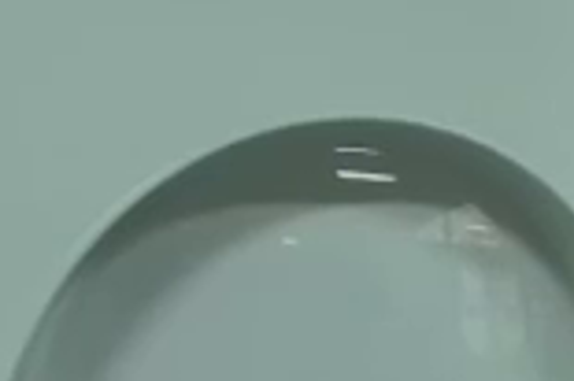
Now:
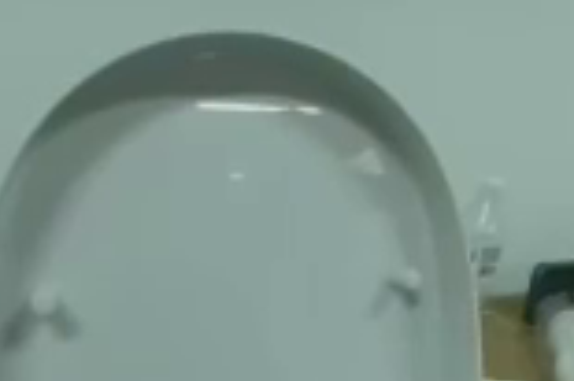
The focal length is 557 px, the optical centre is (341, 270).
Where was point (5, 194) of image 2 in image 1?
[37, 345]
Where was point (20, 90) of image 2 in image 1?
[81, 162]
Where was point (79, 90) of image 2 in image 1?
[152, 197]
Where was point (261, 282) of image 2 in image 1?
out of view
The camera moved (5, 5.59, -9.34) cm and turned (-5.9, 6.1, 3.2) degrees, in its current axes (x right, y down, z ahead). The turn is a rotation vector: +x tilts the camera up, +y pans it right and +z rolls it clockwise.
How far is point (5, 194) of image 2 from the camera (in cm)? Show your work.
Same point in image 1: (37, 345)
Lens distortion: too large to triangulate
Depth ≈ 26.9 cm
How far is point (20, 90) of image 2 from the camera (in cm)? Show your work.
Same point in image 1: (81, 162)
Lens distortion: too large to triangulate
Depth ≈ 45.9 cm
